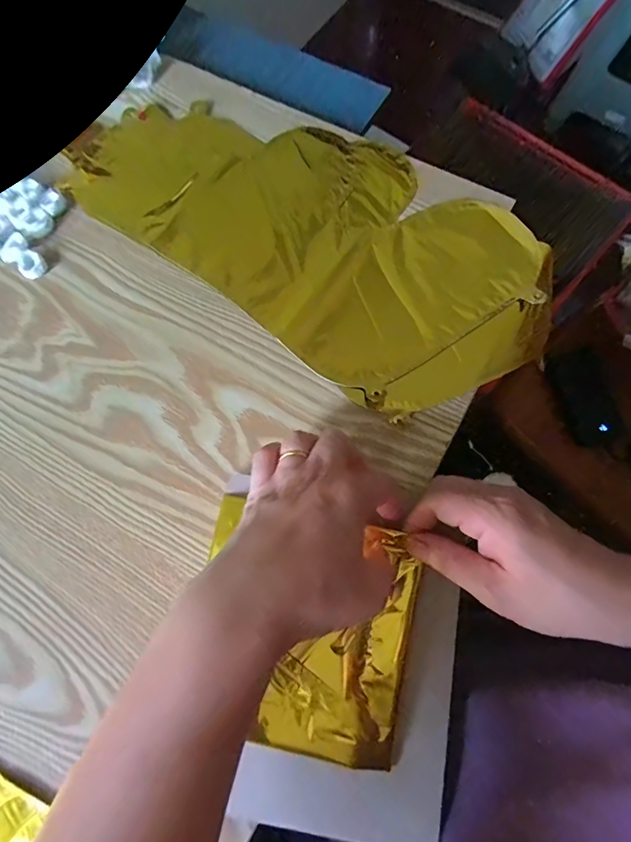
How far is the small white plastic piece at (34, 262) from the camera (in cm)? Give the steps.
Endpoints: (16, 266), (48, 266)
Actual size ≈ 2.6 cm
Size in pixels = 48 − 16 = 32 px
Focal length ≈ 430 px
Depth = focal length × actual size / size in pixels = 430 × 2.6 / 32 = 34.9 cm
